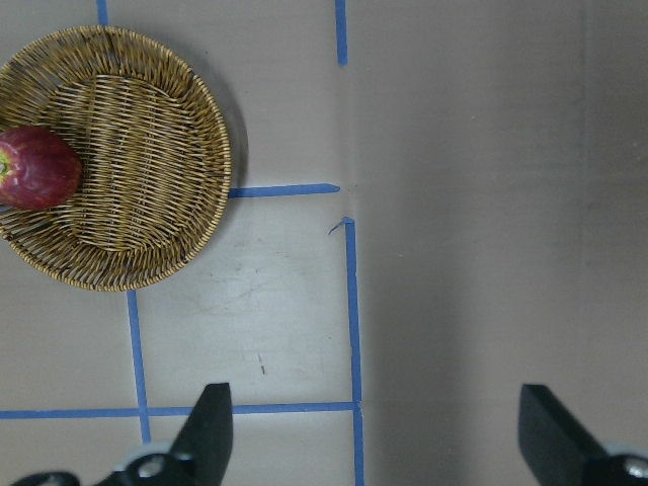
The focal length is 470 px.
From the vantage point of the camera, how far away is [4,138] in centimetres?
41.6

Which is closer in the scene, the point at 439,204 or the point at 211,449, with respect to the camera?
the point at 211,449

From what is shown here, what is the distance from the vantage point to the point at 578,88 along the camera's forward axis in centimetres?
46.1

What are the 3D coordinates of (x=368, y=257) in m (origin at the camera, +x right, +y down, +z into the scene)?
(0.036, 0.015, 0.493)

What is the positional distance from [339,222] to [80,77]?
0.963 feet

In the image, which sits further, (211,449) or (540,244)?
(540,244)

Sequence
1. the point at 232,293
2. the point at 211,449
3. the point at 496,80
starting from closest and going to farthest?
the point at 211,449 < the point at 496,80 < the point at 232,293

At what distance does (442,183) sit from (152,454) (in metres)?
0.418

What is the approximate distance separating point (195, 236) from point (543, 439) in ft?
1.303

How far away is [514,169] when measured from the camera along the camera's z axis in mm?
475

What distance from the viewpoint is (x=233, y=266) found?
0.499 m

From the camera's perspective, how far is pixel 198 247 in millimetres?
457

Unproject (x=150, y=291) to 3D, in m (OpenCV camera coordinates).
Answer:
(-0.196, 0.051, 0.505)

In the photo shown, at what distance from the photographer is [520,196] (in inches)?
18.88

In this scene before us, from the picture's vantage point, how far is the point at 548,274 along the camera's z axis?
49.1 cm

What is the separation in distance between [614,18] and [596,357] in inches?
13.50

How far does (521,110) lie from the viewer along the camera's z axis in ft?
1.530

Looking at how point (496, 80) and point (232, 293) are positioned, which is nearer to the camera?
point (496, 80)

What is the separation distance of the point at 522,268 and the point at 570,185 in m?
0.096

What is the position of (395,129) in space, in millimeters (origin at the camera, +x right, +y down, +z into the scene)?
(62, -114, 473)

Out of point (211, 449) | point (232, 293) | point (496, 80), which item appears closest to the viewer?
point (211, 449)

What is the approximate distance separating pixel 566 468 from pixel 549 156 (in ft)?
1.375

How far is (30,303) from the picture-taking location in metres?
0.510
